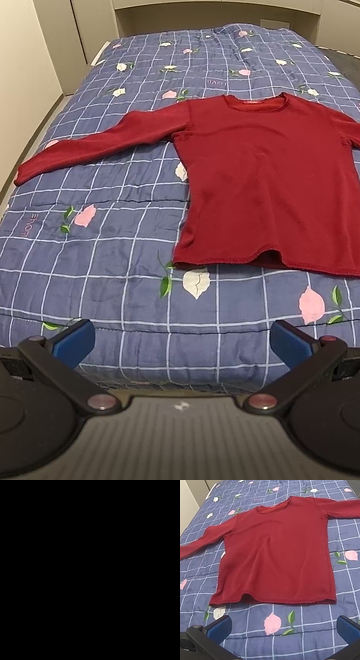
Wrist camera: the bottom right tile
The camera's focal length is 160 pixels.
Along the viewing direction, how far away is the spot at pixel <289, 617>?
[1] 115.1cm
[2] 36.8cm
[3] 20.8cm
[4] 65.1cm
[2] 36.8cm
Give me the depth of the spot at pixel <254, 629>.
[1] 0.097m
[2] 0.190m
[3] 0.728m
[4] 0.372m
[4] 0.372m
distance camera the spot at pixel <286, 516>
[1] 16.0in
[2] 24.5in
[2] 24.5in
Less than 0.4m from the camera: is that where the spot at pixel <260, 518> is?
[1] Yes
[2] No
[2] No
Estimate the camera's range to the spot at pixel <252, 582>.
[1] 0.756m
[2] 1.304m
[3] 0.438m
[3] 0.438m
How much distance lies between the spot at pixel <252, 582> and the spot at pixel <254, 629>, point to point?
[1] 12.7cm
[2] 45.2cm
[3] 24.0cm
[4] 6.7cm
[1] 12.7cm
